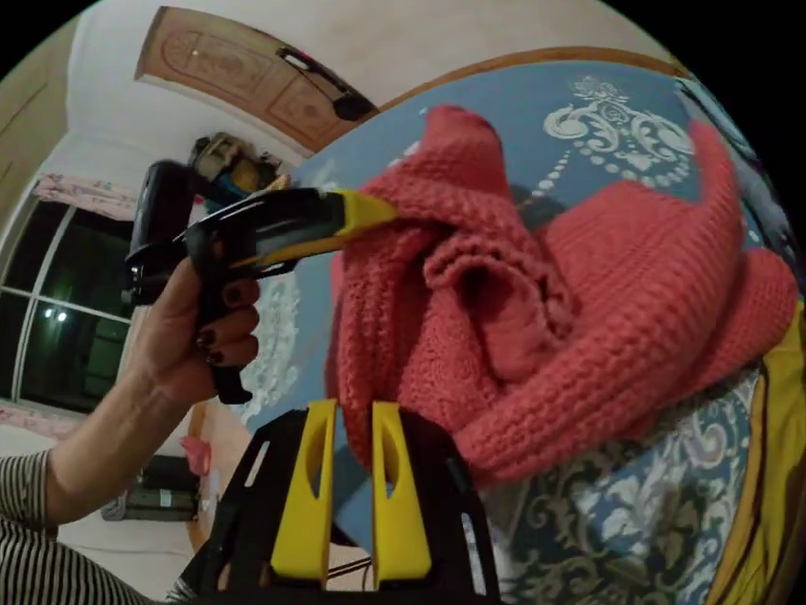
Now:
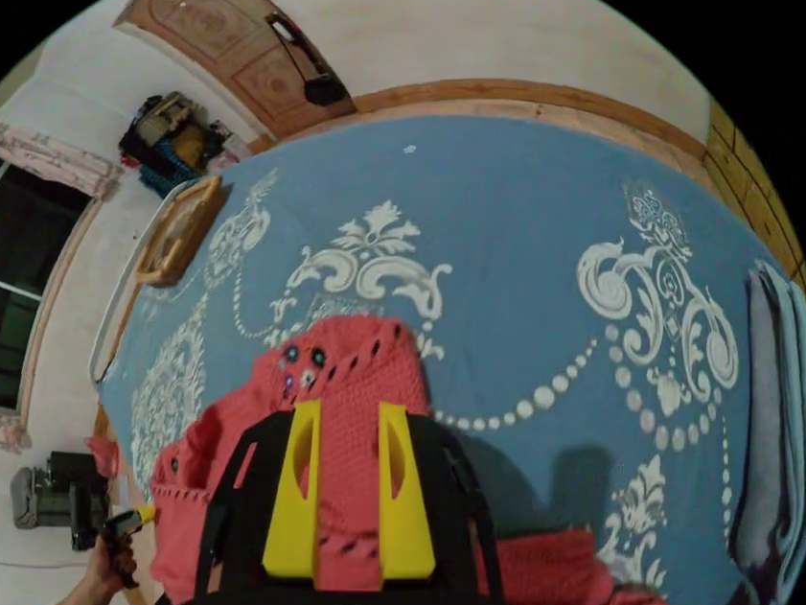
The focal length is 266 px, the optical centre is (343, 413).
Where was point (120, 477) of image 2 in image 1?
[211, 473]
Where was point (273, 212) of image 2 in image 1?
[342, 182]
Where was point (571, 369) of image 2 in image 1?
[559, 165]
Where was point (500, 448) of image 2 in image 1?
[530, 214]
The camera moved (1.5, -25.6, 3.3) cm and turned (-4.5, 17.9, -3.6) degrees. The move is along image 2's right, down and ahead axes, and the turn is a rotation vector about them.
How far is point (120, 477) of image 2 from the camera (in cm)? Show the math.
Same point in image 1: (211, 473)
Lens distortion: too large to triangulate
Estimated depth ≈ 194.9 cm
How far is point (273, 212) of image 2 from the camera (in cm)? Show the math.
Same point in image 1: (342, 182)
Lens distortion: too large to triangulate
Estimated depth ≈ 41.7 cm
